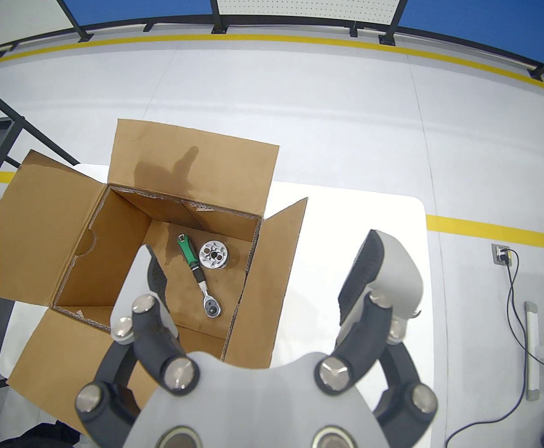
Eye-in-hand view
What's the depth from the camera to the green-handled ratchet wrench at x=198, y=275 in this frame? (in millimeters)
The green-handled ratchet wrench at x=198, y=275 sits about 440 mm away.
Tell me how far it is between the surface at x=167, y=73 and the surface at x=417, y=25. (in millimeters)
My estimate is 2098 mm.
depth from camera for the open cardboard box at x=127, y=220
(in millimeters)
430 mm from the camera.
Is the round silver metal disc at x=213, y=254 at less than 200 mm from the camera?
no
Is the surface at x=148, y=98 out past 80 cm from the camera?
yes
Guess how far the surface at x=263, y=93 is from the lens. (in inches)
Estimated at 58.8 in.
